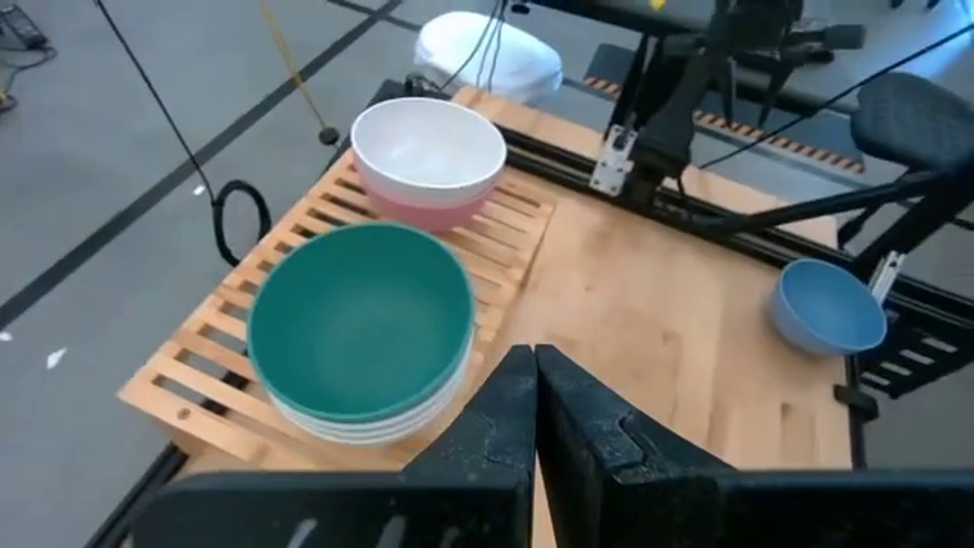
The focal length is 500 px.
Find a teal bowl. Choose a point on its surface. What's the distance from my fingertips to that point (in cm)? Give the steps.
Where the fingertips would meet: at (536, 365), depth ≈ 11.0 cm
Teal bowl: at (359, 326), depth ≈ 38.4 cm
Forward = object depth - fingertip depth = 38.4 - 11.0 = 27.4 cm
Right of the fingertips ≈ -11.2 cm
Down from the fingertips ≈ 1.8 cm
Distance = √(forward² + right² + down²) = √(27.4² + (-11.2)² + 1.8²) = 29.7 cm
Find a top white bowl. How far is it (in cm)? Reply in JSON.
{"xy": [431, 149], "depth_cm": 53.7}
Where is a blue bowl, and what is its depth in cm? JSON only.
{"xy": [827, 311], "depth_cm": 73.2}
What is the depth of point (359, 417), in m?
0.282
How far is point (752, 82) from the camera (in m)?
1.030
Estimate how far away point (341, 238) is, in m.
0.364
